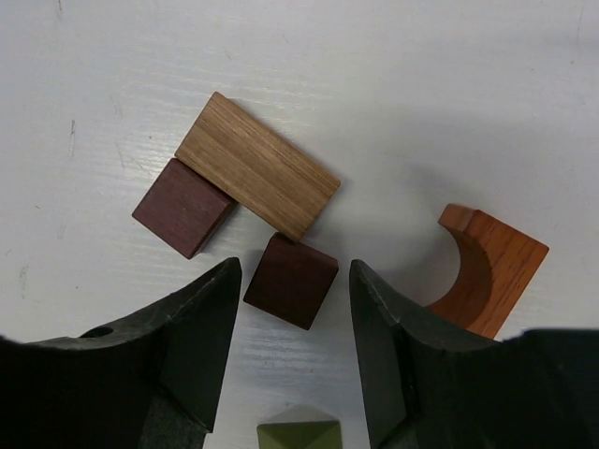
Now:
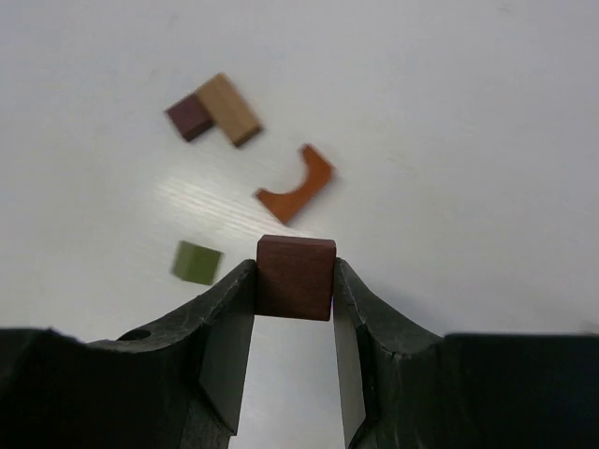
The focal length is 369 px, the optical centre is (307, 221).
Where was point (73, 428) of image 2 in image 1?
on the gripper
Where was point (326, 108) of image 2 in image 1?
[440, 104]
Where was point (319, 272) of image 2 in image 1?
moved
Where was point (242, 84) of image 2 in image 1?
[253, 106]
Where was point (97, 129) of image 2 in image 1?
[11, 284]
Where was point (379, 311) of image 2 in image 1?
on the gripper
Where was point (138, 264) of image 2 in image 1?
out of view
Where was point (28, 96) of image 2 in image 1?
out of view
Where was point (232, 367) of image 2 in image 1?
on the gripper
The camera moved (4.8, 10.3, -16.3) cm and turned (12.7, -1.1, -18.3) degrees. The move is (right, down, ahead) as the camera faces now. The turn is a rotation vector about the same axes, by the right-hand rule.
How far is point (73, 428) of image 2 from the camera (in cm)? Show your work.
Same point in image 1: it moves with the camera, so can't triangulate
Depth ≈ 3.9 cm
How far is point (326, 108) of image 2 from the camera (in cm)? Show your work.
Same point in image 1: (440, 104)
Lens distortion: small
Without the rotation = (440, 104) rotated by (-12.7, 1.1, 18.3) degrees = (460, 234)
Disparity in x = 460 − 326 = 134 px
Pixels from centre = 460 − 307 = 153 px
Depth = (focal length × move right − pixels from centre × move ahead) / disparity = (369 × 4.8 − 153 × (-16.3)) / 134 = (1771.2 − (-2493.9)) / 134 = 4265.1 / 134 = 31.8 cm
